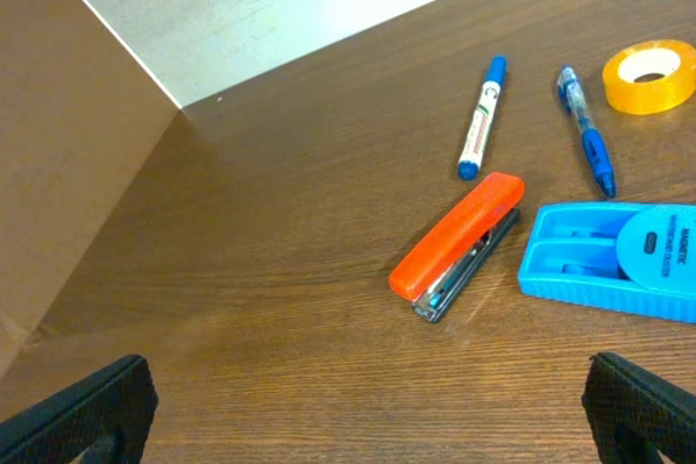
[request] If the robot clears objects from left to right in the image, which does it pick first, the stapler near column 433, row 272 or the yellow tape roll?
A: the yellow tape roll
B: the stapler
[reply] B
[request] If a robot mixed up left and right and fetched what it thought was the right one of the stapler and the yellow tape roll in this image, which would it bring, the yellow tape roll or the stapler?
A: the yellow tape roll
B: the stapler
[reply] B
